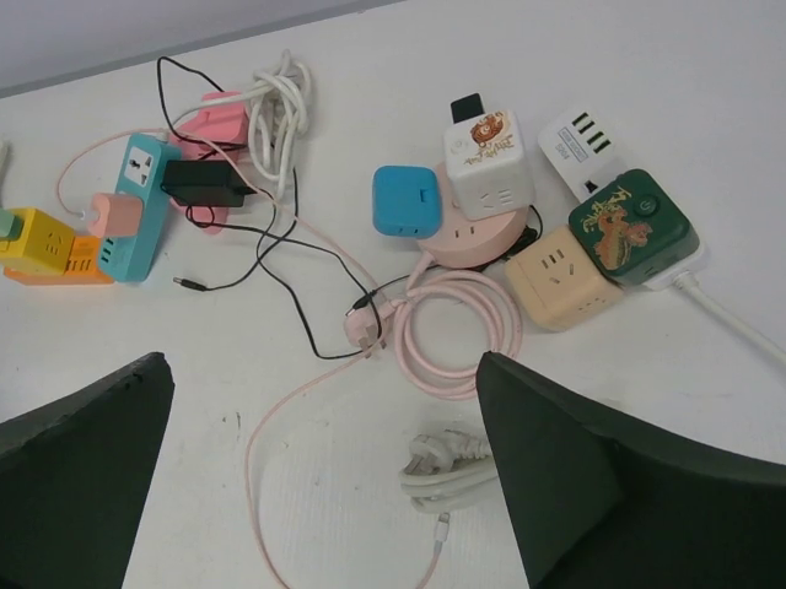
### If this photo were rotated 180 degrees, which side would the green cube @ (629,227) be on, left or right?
Left.

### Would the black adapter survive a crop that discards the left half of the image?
No.

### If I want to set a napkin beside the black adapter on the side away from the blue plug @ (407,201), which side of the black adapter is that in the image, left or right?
Left.

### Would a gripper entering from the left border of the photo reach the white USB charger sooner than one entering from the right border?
No.

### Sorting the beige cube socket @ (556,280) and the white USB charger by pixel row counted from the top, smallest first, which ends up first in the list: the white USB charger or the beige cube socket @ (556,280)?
The white USB charger.

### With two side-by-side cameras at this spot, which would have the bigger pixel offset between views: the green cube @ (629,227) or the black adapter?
The green cube.

